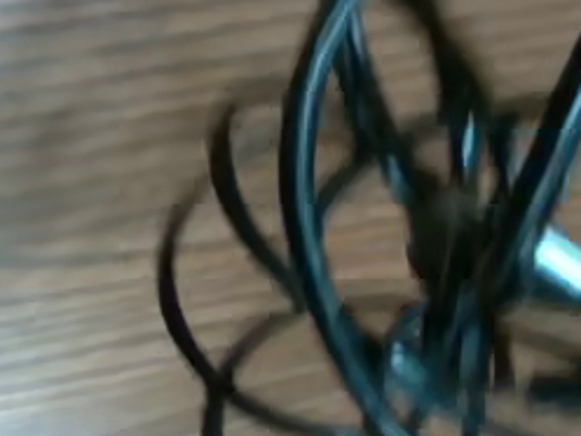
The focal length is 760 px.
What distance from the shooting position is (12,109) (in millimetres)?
214

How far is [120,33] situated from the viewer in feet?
0.74

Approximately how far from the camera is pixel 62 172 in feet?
0.75

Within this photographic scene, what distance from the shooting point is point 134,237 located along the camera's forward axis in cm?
24.7

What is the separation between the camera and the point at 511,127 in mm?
335

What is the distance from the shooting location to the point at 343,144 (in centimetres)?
28.6

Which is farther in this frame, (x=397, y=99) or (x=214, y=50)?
(x=397, y=99)

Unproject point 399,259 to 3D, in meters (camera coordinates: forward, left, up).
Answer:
(0.321, -0.046, -0.017)

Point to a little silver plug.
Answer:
(568, 268)

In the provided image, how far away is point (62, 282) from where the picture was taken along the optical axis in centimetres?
23.6

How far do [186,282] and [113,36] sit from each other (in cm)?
8.6

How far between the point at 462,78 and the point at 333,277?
0.317 feet

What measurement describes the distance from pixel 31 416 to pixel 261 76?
0.14 m

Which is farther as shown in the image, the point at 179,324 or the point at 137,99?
the point at 179,324

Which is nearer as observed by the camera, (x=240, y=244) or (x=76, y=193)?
(x=76, y=193)

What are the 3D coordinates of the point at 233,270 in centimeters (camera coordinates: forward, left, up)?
(27.3, 2.1, -1.9)

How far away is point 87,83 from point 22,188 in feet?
0.12

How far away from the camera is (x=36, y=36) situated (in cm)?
21.3
